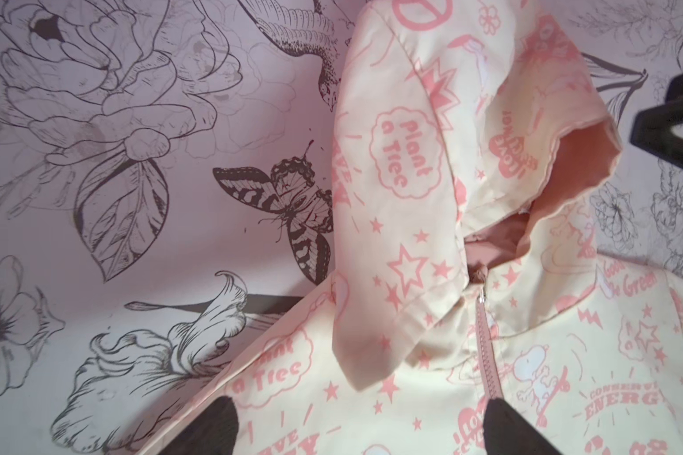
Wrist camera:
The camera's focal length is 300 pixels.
<question>Could you work out how far sideways the hand must move to line up with the pink zipper near 486,354?
[A] 87 mm left [B] 87 mm right</question>
<answer>[B]</answer>
<question>Tool tip moves 40 mm along its heading. Still short of the pink zipper near 486,354 afterwards?
[A] No [B] Yes</question>
<answer>[B]</answer>
